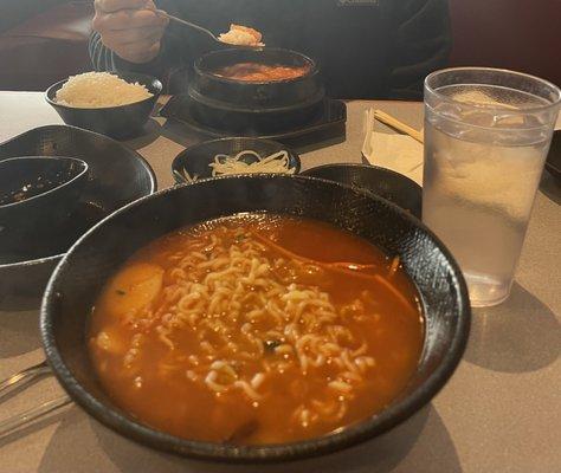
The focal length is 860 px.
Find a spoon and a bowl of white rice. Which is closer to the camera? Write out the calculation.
Spoon: pixel (200, 30), depth ≈ 89.4 cm
Bowl of white rice: pixel (105, 102), depth ≈ 79.0 cm
Depths: 79.0 < 89.4
Closer to the camera: bowl of white rice
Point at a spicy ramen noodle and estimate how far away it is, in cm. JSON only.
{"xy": [256, 330], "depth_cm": 49.5}
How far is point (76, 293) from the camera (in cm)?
48.8
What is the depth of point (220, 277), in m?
0.525
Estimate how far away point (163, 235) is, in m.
0.553
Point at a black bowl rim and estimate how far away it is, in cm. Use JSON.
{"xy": [259, 451], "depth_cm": 40.1}
